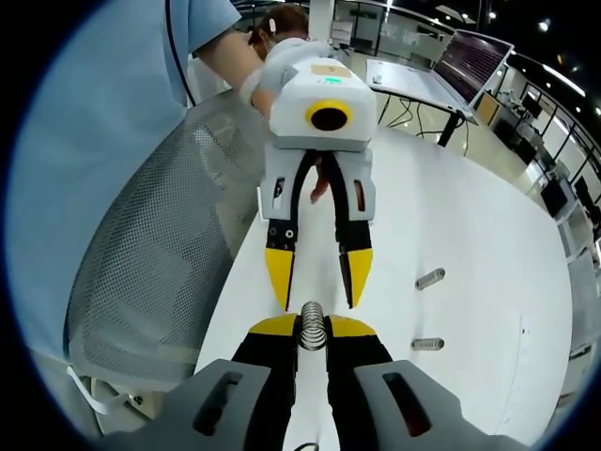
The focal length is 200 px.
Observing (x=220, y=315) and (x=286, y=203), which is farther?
(x=220, y=315)

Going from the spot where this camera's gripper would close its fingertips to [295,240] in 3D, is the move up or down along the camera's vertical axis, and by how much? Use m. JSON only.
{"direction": "up", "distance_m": 0.054}

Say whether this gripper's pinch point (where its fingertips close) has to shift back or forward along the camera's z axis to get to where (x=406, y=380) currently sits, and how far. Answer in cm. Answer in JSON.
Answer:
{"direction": "back", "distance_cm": 8.1}

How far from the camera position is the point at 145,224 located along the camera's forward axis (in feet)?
0.563

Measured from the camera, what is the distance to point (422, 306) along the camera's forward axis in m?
0.233

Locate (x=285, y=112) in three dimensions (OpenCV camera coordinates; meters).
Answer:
(-0.015, -0.074, 0.110)

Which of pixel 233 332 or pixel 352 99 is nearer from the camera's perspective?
pixel 352 99

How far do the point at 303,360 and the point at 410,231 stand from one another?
0.250m

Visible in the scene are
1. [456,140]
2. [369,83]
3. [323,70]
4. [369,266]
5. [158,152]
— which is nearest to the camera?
[323,70]

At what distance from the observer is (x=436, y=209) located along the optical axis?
0.324 meters

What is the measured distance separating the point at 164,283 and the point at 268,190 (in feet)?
0.613

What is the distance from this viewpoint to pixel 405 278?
0.838 ft

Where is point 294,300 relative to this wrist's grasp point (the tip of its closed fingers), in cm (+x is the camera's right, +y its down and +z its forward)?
(-2.2, 2.7, 11.4)

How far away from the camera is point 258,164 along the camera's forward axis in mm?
322

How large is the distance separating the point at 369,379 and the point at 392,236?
0.883ft

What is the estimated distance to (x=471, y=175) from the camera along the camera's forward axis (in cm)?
39.4

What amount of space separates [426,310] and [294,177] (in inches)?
9.85

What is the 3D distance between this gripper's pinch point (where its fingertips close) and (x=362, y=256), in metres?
0.059

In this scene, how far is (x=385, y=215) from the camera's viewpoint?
0.311 m

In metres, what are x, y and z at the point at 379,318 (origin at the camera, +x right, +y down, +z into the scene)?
(0.092, 0.115, 0.227)

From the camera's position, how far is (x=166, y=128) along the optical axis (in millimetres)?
169

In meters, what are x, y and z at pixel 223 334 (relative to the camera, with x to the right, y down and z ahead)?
(-0.107, 0.134, 0.211)

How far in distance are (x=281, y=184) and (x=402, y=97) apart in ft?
1.256

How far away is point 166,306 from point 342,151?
0.896ft

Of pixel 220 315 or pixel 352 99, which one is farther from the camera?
pixel 220 315

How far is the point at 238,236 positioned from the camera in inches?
12.29

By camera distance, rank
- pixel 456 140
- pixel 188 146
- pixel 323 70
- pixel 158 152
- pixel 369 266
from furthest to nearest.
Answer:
pixel 456 140 → pixel 188 146 → pixel 158 152 → pixel 369 266 → pixel 323 70
